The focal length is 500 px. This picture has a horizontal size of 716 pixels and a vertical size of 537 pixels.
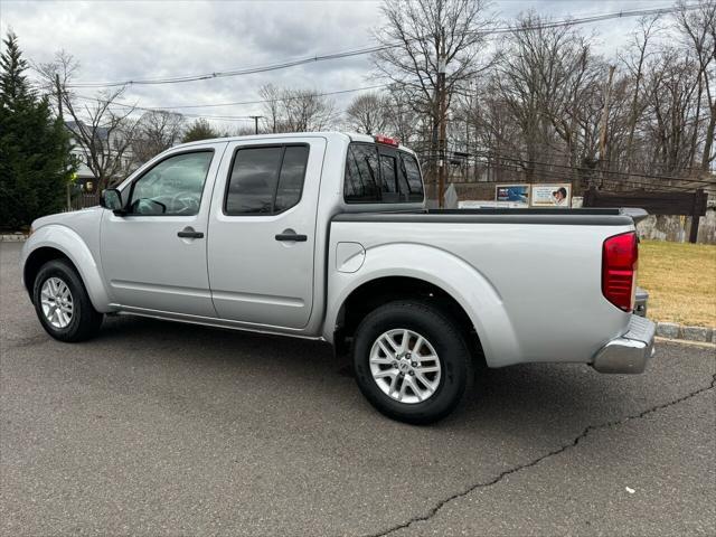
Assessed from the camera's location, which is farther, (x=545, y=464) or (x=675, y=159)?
(x=675, y=159)

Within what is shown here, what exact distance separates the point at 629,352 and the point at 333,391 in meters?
2.14

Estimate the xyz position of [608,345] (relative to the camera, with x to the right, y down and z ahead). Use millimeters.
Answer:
(1389, 426, 2791)

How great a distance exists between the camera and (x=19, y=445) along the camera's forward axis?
307 centimetres

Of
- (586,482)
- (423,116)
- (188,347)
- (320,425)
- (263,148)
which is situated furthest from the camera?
(423,116)

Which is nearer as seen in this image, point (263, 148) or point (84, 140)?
point (263, 148)

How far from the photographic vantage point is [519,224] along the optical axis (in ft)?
9.48

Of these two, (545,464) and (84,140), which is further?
(84,140)

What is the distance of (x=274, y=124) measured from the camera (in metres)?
57.2

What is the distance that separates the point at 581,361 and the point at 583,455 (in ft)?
2.01

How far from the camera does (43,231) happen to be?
501 centimetres

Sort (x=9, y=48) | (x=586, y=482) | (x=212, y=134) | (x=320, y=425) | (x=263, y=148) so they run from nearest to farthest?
1. (x=586, y=482)
2. (x=320, y=425)
3. (x=263, y=148)
4. (x=9, y=48)
5. (x=212, y=134)

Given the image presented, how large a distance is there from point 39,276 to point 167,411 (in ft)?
8.40

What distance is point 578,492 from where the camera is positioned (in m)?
2.65

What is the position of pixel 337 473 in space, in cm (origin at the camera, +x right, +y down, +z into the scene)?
(-12, 115, 281)

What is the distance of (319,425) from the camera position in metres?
3.39

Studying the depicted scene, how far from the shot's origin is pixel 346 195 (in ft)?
12.2

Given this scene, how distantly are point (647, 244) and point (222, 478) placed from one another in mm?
17438

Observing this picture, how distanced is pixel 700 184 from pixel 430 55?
19.6 meters

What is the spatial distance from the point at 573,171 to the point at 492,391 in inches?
1453

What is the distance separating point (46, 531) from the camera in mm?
2305

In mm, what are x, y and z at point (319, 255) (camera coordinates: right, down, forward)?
(-274, -91, 3568)

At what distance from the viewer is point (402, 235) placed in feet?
10.8
